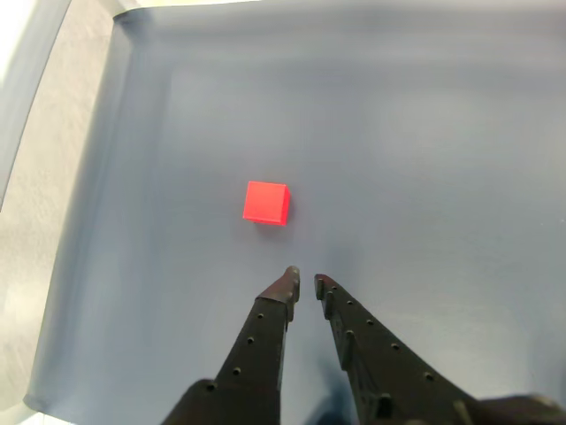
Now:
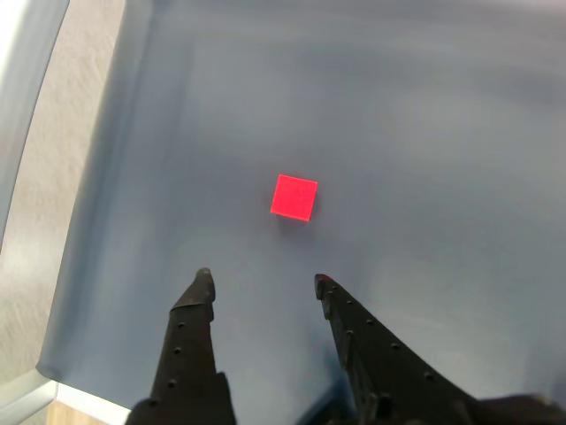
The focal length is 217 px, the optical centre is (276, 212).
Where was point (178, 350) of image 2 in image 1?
on the gripper
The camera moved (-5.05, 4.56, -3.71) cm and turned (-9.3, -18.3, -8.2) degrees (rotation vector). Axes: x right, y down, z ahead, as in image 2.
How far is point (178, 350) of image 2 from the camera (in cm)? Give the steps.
Same point in image 1: it moves with the camera, so can't triangulate
Depth ≈ 7.4 cm
